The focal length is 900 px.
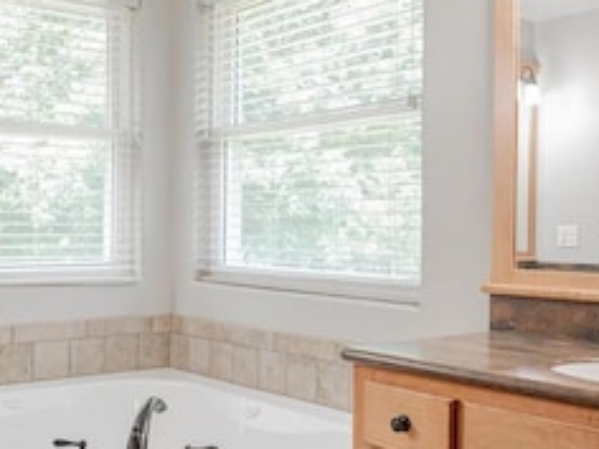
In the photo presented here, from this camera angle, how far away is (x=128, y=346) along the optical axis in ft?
11.7

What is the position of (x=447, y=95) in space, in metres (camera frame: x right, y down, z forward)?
(0.43, -0.38, 2.68)

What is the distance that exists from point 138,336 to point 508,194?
173 cm

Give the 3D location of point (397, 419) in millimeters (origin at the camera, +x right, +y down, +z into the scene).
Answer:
(213, 436, 2028)

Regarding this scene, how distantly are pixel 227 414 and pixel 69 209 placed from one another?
1.05 m

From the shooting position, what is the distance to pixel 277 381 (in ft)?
10.4

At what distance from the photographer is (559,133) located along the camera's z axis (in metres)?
2.46

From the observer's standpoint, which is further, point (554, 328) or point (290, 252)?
point (290, 252)

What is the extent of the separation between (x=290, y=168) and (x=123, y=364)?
105 cm

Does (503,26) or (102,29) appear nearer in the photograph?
(503,26)

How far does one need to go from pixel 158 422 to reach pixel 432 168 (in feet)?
4.31

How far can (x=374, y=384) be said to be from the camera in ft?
6.92

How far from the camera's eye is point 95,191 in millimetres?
3571

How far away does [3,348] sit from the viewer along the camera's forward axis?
10.6 feet

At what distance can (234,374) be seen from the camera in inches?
133

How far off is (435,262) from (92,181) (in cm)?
153

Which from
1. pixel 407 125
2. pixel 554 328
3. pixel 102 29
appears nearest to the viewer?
pixel 554 328

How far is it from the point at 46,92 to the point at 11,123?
200mm

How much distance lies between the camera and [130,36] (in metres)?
3.65

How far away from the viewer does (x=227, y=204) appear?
3.56 m

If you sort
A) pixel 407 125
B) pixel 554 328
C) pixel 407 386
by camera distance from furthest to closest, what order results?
pixel 407 125, pixel 554 328, pixel 407 386

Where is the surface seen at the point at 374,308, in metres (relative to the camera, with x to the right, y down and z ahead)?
(0.23, 0.27, 2.88)

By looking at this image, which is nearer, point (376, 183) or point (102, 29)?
point (376, 183)
